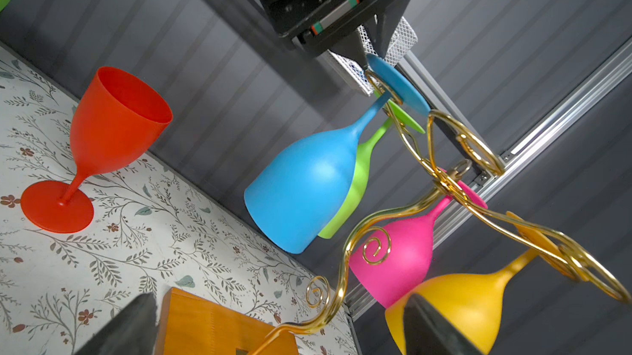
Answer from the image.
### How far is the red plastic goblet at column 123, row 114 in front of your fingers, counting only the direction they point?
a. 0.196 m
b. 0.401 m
a. 0.196 m

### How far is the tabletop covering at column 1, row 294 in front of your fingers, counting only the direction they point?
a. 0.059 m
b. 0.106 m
b. 0.106 m

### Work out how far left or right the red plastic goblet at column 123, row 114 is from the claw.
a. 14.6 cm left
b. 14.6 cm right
a. 14.6 cm left

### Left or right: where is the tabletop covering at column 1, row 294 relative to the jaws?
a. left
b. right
a. left

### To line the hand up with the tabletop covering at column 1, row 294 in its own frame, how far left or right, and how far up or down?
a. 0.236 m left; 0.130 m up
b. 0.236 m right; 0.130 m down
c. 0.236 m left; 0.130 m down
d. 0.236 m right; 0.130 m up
c. 0.236 m left; 0.130 m down

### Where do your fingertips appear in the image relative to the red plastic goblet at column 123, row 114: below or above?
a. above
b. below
b. below

